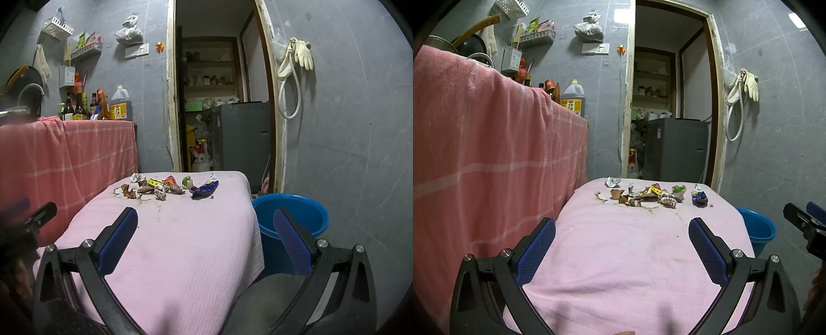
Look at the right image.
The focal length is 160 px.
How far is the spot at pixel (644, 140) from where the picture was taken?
72.0 in.
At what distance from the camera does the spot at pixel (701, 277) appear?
6.3 in.
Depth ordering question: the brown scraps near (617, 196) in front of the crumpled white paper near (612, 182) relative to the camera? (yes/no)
Yes.
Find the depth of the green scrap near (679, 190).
17.2 in.
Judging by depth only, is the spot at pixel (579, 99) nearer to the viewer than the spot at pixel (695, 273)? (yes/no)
No.
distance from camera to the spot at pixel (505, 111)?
5.5 in.
